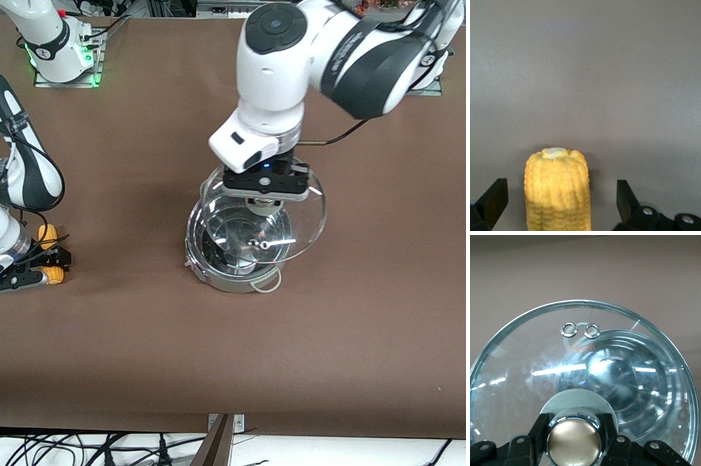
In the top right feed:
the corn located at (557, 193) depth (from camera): 5 in.
